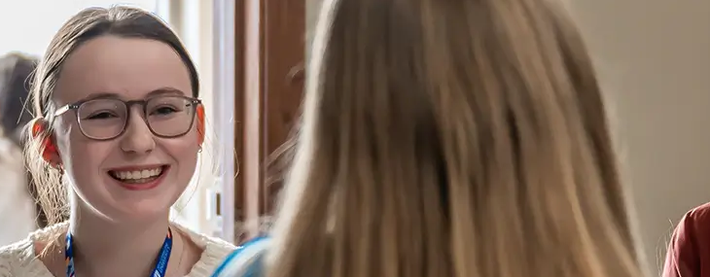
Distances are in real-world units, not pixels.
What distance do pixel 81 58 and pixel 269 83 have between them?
115 cm

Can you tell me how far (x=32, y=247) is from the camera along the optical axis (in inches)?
78.1

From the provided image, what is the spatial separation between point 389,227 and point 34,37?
5.50 m

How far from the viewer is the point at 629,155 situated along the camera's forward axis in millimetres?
3415

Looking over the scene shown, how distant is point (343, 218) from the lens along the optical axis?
39.5 inches

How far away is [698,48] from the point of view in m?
3.46

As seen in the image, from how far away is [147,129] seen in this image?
5.95ft

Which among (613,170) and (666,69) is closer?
(613,170)

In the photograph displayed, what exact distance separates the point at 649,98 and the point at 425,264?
2.55 meters

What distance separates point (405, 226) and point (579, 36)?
0.65 ft

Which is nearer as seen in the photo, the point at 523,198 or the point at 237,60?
the point at 523,198

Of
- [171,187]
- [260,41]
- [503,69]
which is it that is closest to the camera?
[503,69]

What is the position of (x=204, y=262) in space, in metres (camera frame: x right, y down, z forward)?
(-0.22, 0.18, 1.96)

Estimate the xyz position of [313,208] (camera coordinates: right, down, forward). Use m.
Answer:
(-0.03, 0.05, 1.02)

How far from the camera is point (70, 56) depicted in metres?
1.87

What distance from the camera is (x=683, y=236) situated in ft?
6.97

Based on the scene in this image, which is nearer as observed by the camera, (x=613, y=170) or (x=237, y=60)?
(x=613, y=170)

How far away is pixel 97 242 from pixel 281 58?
1.17m

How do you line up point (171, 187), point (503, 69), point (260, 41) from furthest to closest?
point (260, 41) → point (171, 187) → point (503, 69)

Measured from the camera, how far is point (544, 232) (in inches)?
38.3

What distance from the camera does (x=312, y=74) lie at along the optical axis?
3.45 ft

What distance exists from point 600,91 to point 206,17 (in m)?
5.37

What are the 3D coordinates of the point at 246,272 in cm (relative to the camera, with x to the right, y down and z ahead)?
(-9, 11, 109)
